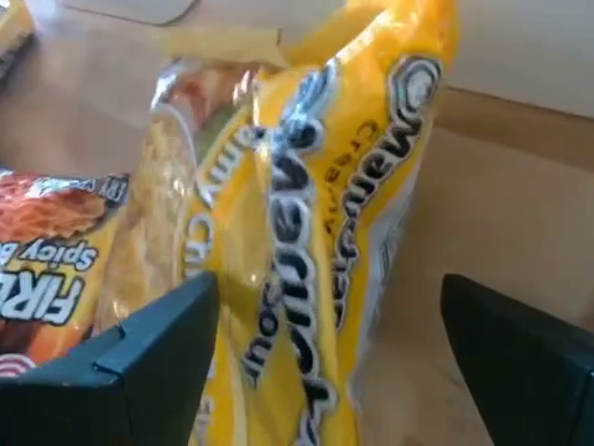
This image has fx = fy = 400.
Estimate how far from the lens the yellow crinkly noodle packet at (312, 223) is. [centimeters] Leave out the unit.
8.2
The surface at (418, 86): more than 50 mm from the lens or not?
Yes.
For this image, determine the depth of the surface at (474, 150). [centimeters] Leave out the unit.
12.2
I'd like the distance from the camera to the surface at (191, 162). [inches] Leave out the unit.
4.6
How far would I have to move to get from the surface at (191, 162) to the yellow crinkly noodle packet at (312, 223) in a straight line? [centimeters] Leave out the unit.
5.2
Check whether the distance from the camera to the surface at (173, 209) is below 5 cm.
No.
